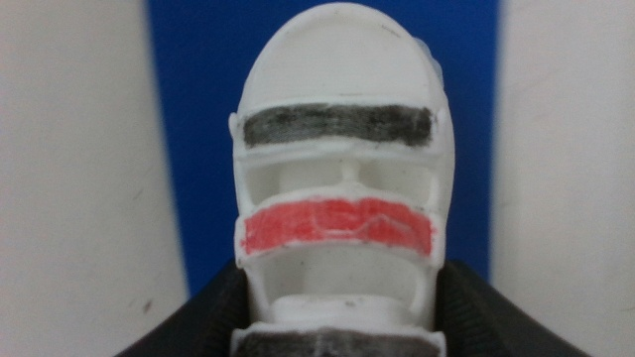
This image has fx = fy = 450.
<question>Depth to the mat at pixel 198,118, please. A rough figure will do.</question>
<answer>Looks like 14 centimeters.</answer>
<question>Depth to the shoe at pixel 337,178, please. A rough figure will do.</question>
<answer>Looks like 9 centimeters.</answer>
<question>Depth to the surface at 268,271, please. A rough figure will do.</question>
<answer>Looks like 9 centimeters.</answer>
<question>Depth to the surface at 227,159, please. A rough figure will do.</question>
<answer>Looks like 14 centimeters.</answer>
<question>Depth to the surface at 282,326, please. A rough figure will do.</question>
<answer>Looks like 8 centimeters.</answer>
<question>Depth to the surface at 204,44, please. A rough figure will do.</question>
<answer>Looks like 14 centimeters.</answer>
